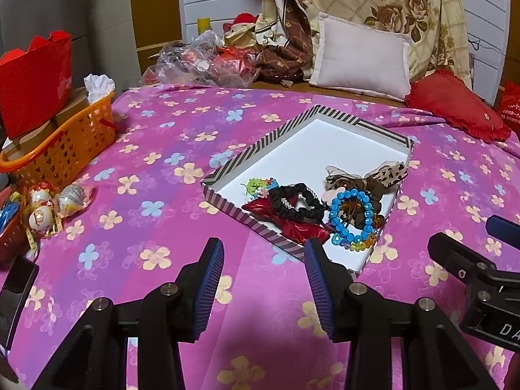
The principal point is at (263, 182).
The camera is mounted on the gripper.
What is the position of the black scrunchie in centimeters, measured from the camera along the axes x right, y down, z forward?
(5.9, 3.6, 27.6)
